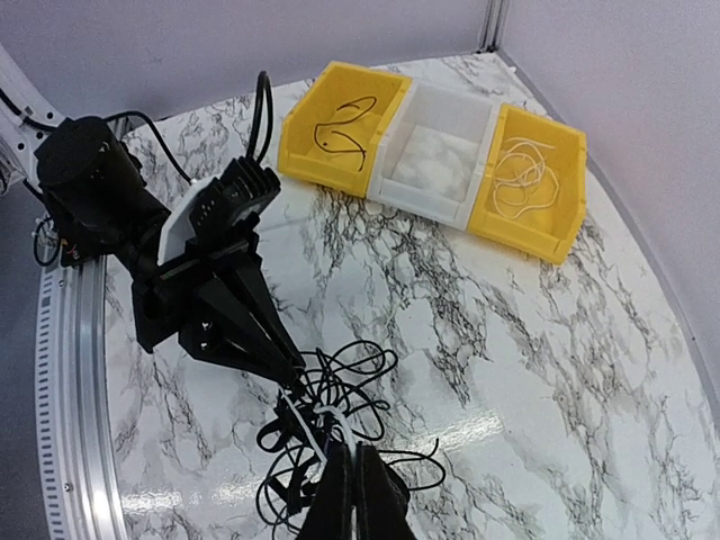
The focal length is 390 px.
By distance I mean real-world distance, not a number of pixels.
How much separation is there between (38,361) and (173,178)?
32.5 cm

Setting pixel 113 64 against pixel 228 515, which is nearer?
pixel 228 515

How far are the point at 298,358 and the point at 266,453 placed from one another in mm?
174

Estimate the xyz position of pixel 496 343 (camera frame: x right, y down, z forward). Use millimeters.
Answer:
(154, 81, 386)

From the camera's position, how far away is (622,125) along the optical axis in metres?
0.429

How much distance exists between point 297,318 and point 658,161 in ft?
1.639

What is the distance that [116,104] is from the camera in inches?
23.04

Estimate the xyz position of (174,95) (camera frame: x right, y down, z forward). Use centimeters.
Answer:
(-32.2, -31.5, 61.3)

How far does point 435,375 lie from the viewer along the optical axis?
375 mm

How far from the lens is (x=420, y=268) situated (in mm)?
431

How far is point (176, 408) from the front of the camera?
0.366 m

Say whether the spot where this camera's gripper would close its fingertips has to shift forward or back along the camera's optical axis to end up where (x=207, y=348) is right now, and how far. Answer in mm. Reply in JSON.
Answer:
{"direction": "forward", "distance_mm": 149}

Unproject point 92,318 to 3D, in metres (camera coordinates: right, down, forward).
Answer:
(-0.328, 0.066, 0.417)

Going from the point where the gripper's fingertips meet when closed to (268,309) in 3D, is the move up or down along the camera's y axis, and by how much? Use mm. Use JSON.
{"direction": "up", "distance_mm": 25}

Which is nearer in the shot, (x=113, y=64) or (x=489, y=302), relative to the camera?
(x=489, y=302)

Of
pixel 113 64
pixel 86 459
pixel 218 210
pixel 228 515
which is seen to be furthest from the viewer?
pixel 113 64

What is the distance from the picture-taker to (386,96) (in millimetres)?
505

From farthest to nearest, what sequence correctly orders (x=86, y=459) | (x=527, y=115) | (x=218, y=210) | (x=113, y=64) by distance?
1. (x=113, y=64)
2. (x=527, y=115)
3. (x=86, y=459)
4. (x=218, y=210)

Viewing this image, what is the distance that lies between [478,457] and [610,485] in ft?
0.531

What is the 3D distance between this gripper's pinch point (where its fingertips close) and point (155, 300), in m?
0.165

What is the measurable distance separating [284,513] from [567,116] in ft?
2.243

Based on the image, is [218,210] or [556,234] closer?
[218,210]

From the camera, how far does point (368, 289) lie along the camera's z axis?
42.2 cm

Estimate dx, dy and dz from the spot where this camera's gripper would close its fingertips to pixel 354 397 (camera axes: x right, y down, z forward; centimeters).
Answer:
(0.3, 7.7, 27.6)

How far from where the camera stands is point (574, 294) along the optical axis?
407 mm

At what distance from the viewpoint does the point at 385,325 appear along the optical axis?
402 mm

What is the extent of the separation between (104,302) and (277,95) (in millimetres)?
413
